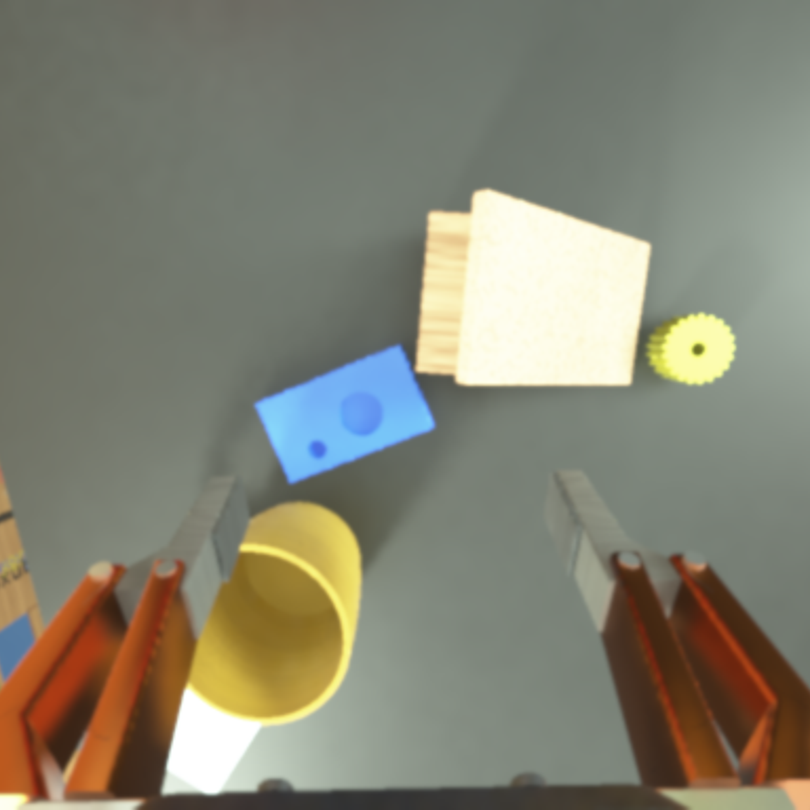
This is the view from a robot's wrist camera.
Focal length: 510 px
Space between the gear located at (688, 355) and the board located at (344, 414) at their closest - 10.0cm
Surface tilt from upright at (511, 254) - 48 degrees
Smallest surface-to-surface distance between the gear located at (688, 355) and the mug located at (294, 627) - 15.6cm
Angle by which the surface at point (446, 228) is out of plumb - 90 degrees
